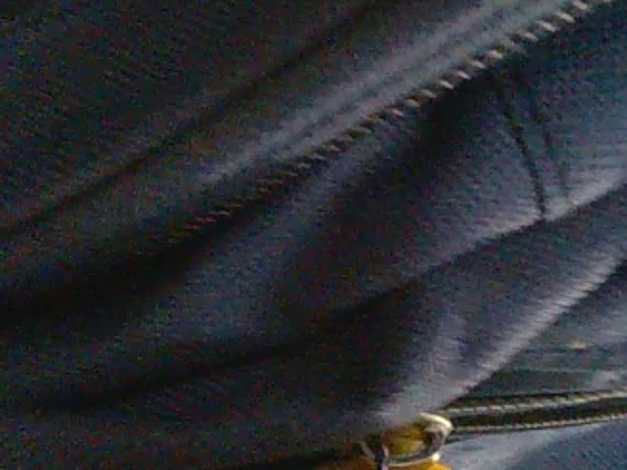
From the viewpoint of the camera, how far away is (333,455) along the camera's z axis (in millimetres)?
90

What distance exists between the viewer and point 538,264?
89mm

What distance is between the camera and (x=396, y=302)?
87mm

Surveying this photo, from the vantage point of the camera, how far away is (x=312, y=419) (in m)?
0.09

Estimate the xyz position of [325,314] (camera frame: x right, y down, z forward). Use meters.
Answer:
(0.002, 0.009, 0.089)

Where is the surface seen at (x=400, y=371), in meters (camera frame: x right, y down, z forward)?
(0.010, 0.015, 0.086)

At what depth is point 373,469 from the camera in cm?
8.5

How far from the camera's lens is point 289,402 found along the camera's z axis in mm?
89

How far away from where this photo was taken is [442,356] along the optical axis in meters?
0.09

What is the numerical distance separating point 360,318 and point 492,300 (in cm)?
1.6

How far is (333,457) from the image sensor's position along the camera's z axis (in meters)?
0.09

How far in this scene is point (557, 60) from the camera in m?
0.08

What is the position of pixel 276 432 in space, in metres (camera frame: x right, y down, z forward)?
(-0.004, 0.023, 0.089)
